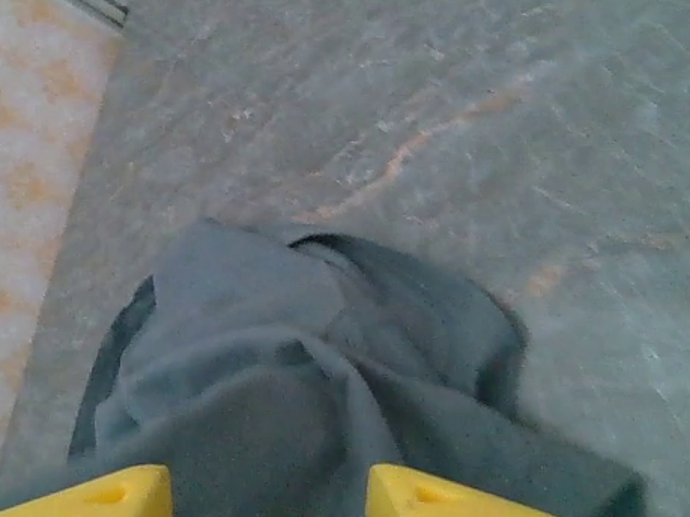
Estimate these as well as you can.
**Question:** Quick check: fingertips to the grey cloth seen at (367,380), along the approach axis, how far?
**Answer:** 0.139 m

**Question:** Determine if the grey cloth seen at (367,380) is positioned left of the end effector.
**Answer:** no

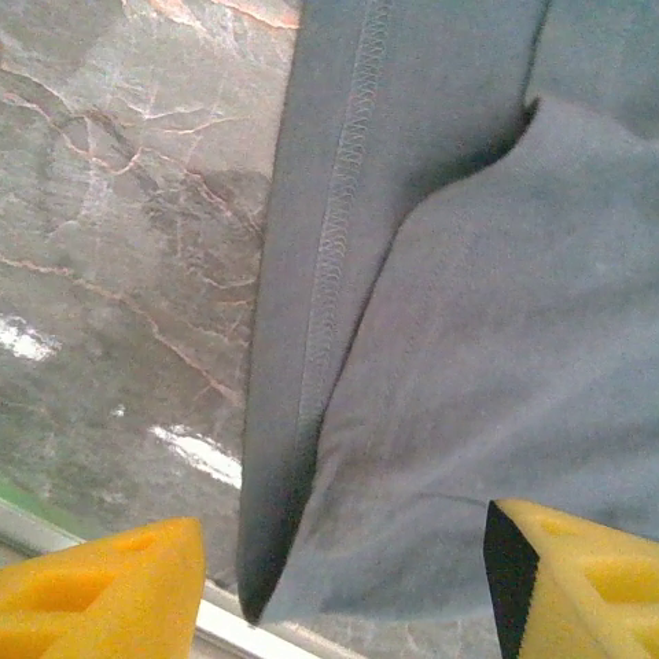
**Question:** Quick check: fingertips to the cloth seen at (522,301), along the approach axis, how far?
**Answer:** 0.079 m

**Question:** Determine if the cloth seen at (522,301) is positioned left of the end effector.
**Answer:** no

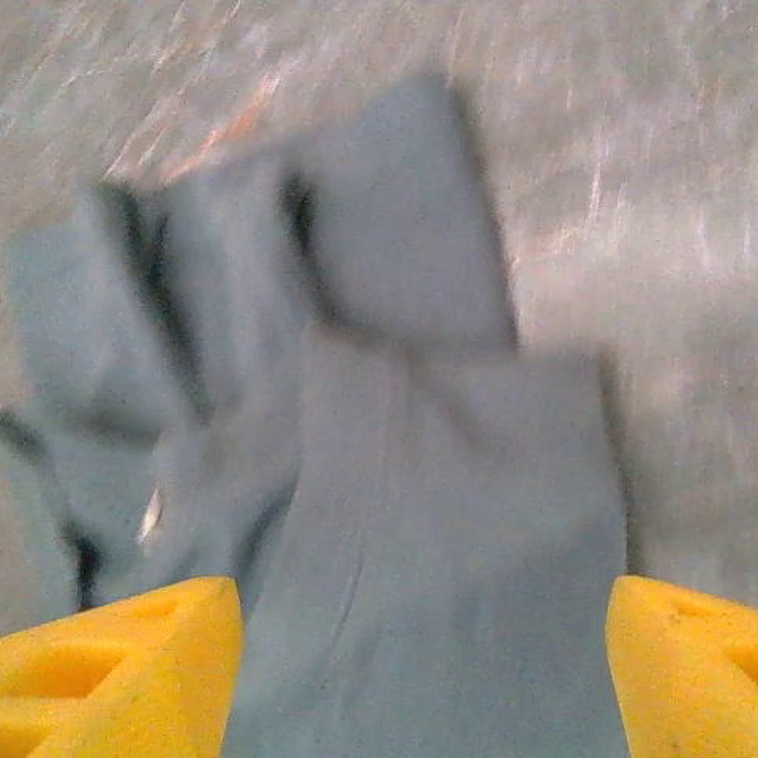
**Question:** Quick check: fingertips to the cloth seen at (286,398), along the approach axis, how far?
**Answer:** 0.123 m

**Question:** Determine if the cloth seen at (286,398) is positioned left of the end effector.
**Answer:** yes

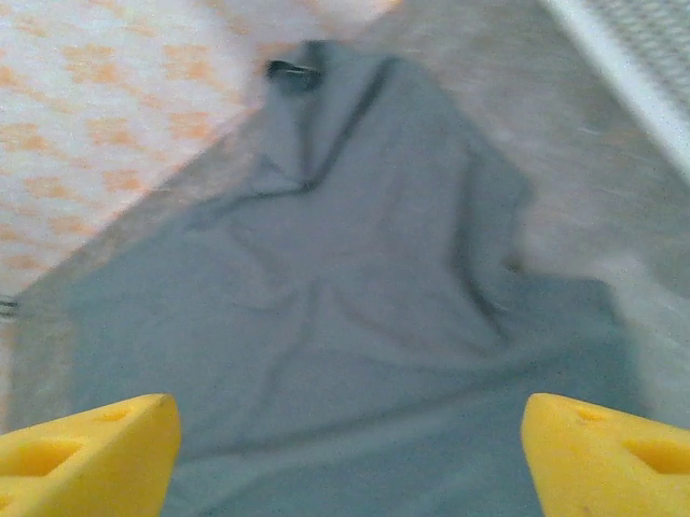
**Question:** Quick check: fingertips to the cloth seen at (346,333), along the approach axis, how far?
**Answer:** 0.233 m

